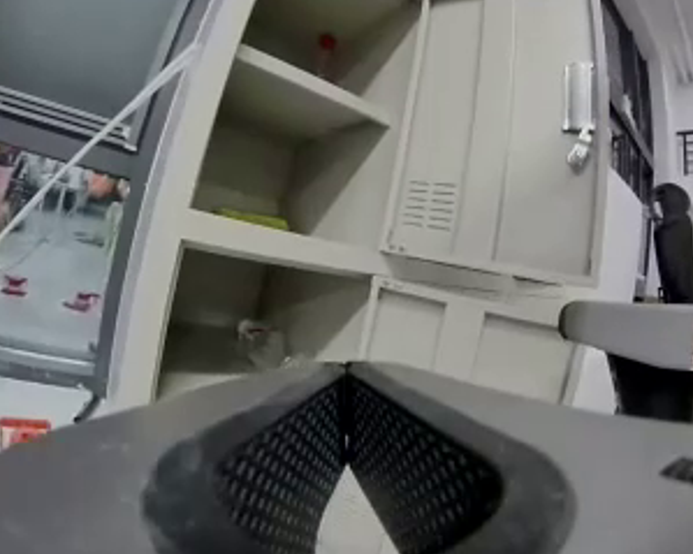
- Distance from point (432,339) to point (100,369)? Use centimeters. Roughly is fine.
- 94 cm
- Give me the depth of point (638,22). Use centimeters. Roughly is fine.
- 312 cm
- Looking at this photo, is point (541,84) or point (358,114) farther from where the picture was taken?
- point (358,114)
- Is point (432,339) less than 30 cm away from where the picture was taken? Reply YES or NO.
- NO
